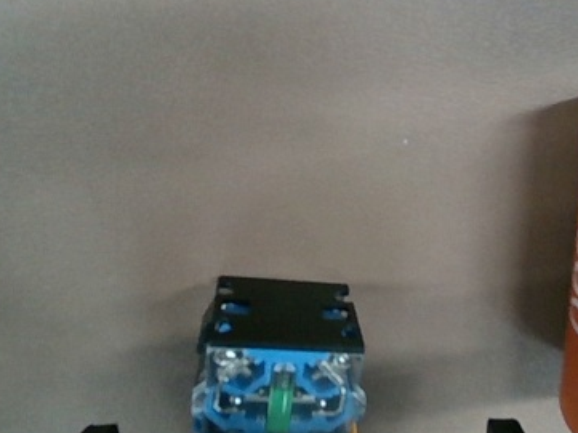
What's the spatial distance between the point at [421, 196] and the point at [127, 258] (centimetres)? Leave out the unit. 7.0
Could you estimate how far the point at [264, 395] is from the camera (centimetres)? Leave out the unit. 13.3
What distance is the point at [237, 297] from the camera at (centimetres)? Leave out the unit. 14.4
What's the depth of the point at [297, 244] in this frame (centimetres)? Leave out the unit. 14.9
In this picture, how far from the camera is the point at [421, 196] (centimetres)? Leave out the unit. 14.5
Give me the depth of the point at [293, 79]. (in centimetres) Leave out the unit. 13.2
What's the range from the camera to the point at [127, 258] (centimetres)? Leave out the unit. 14.9
